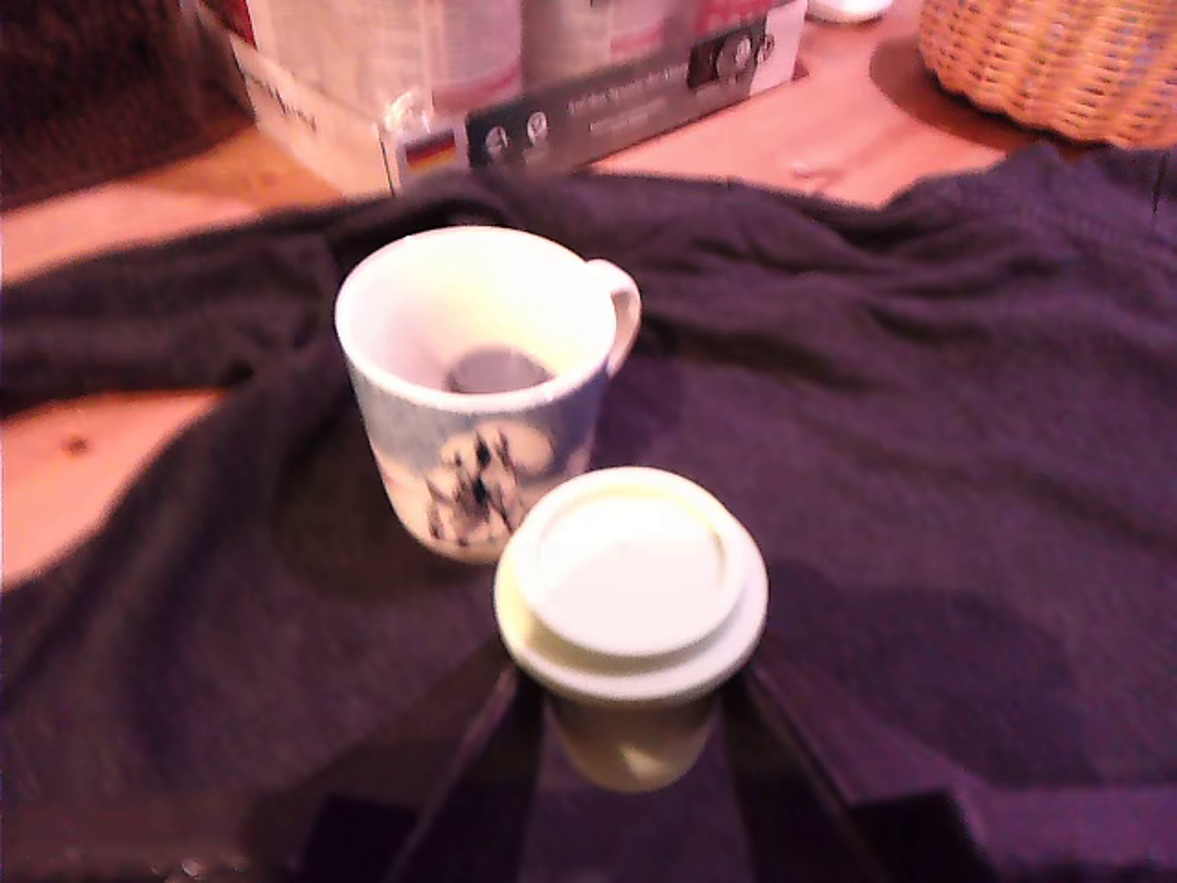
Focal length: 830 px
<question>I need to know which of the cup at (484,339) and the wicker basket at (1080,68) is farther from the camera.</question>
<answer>The wicker basket, I'd say.</answer>
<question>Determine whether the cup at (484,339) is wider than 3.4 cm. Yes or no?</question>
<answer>Yes.</answer>
